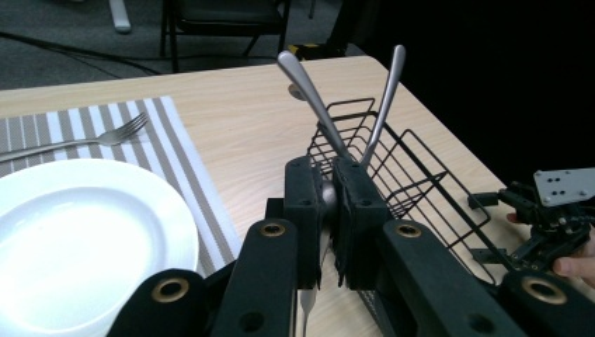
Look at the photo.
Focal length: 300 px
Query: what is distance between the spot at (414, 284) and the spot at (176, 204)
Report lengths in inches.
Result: 11.5
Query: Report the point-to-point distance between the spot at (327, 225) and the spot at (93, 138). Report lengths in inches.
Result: 14.8
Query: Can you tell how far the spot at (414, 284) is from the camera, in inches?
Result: 2.2
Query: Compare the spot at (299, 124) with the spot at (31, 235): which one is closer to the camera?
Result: spot at (31, 235)
